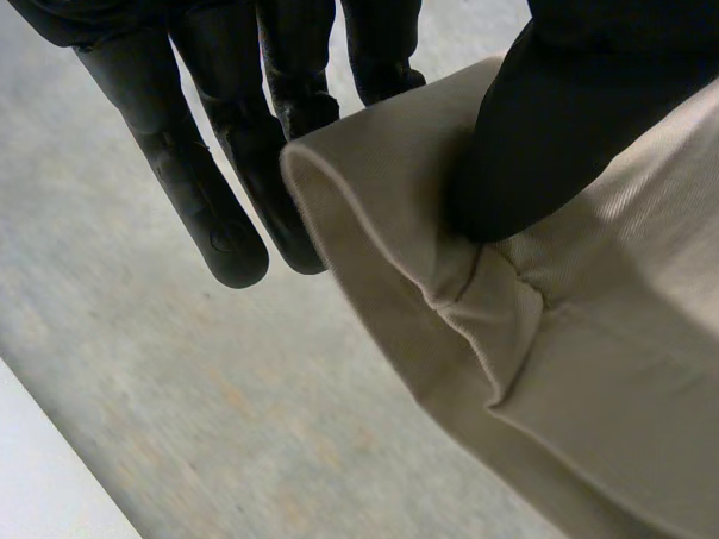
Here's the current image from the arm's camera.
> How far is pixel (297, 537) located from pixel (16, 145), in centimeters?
82.6 cm
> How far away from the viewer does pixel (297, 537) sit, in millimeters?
653 mm
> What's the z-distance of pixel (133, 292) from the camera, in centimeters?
76.1 cm
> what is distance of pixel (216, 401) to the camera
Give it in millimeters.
708 mm
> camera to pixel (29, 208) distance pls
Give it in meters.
0.808 m
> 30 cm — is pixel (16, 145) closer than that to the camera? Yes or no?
no
